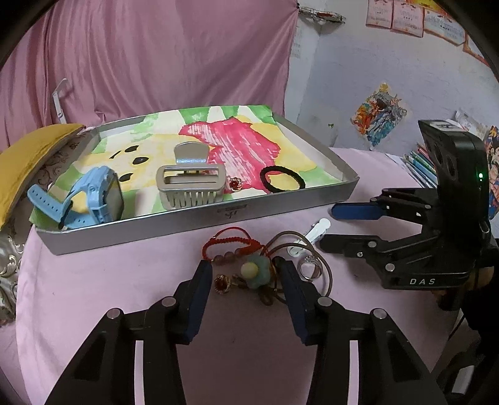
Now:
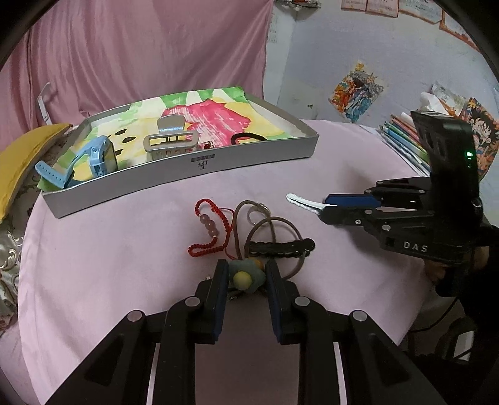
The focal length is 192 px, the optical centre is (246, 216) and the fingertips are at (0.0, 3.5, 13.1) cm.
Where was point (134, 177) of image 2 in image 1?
[143, 226]
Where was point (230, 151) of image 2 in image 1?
[263, 200]
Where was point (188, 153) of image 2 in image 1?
[213, 200]
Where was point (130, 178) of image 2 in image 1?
[137, 227]
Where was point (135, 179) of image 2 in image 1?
[144, 228]
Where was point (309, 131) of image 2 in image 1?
[346, 169]
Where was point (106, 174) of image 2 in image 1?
[107, 222]
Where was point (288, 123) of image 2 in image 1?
[322, 155]
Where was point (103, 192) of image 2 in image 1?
[105, 238]
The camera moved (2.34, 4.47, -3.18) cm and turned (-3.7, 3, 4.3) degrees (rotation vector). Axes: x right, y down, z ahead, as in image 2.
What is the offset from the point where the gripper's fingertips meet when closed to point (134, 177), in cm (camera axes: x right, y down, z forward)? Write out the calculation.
In image 1: (143, 226)
Lens distortion: too large to triangulate
Depth by eye ≈ 17.1 cm
Right of the camera ≈ -11.5 cm
Down from the camera ≈ -4.1 cm
From the fingertips = (right, down, depth) - fingertips = (-11.5, -4.1, 17.1) - (0.0, 3.5, 13.1) = (-11.5, -7.6, 4.0) cm
Between the fingers? no
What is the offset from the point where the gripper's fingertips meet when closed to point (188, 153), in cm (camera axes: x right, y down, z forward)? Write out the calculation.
In image 1: (213, 200)
Lens distortion: too large to triangulate
Depth by eye ≈ 18.1 cm
Right of the camera ≈ -5.9 cm
Down from the camera ≈ -6.4 cm
From the fingertips = (right, down, depth) - fingertips = (-5.9, -6.4, 18.1) - (0.0, 3.5, 13.1) = (-5.9, -9.9, 5.0) cm
Between the fingers? no
